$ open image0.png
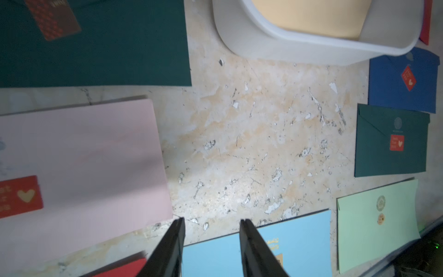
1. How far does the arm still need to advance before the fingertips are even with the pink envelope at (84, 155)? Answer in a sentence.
To be level with the pink envelope at (84, 155), the gripper must still advance 0.052 m.
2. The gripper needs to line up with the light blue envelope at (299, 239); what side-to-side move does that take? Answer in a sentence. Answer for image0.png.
Measured left/right from the fingertips, the light blue envelope at (299, 239) sits 0.117 m right.
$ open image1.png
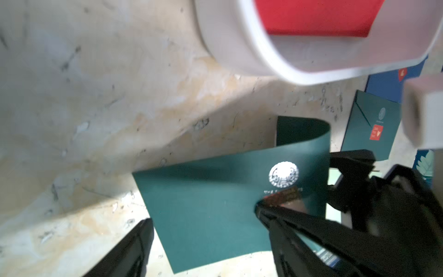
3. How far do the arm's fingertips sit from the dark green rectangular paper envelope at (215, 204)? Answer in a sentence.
The separation between the fingertips and the dark green rectangular paper envelope at (215, 204) measures 0.029 m.
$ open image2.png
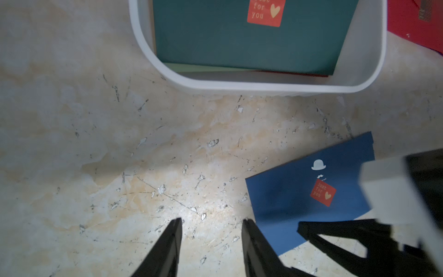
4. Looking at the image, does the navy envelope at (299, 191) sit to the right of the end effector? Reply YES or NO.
YES
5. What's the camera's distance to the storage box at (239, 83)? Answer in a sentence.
The camera is separated from the storage box at (239, 83) by 0.124 m.
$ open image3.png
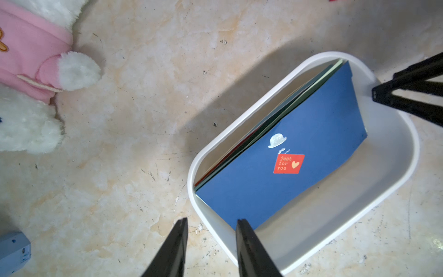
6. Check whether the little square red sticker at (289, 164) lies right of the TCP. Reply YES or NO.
YES
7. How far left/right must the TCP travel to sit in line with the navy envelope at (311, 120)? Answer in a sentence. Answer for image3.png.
The side offset from the fingertips to the navy envelope at (311, 120) works out to 0.117 m right.
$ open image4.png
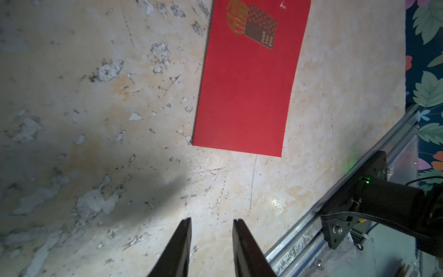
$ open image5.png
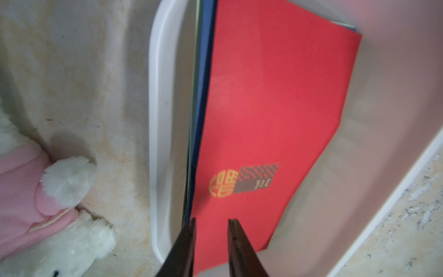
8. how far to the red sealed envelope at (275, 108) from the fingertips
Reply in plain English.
Straight-line range from the fingertips to the red sealed envelope at (275, 108): 0.082 m.
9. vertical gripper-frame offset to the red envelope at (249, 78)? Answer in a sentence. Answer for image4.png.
To line the gripper up with the red envelope at (249, 78) in its own frame, it must move 0.068 m up.
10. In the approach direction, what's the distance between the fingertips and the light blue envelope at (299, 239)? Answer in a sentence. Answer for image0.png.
The axial distance from the jaws to the light blue envelope at (299, 239) is 0.069 m.
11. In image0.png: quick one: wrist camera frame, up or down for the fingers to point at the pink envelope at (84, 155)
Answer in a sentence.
For the jaws to point directly at the pink envelope at (84, 155), the camera frame direction is up.
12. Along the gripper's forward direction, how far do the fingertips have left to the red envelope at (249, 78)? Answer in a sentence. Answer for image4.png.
Measured along the approach axis, the fingertips are short of the red envelope at (249, 78) by 0.099 m.
